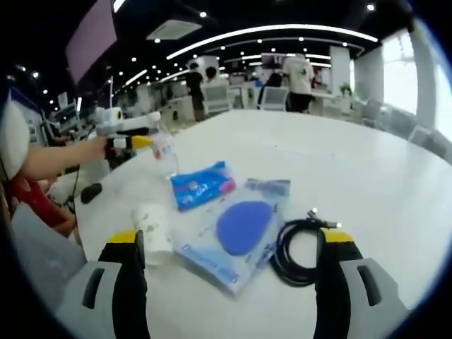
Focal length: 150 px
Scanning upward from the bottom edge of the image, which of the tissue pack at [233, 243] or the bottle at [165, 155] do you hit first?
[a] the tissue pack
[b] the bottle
a
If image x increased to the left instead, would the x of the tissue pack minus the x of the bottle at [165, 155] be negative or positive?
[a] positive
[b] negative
b
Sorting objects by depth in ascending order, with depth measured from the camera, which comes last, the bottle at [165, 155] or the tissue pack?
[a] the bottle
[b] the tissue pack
a
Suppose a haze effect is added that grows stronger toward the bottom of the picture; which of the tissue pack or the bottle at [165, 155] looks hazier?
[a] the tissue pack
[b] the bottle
a
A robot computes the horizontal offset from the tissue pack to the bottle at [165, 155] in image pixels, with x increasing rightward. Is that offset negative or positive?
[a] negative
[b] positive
a
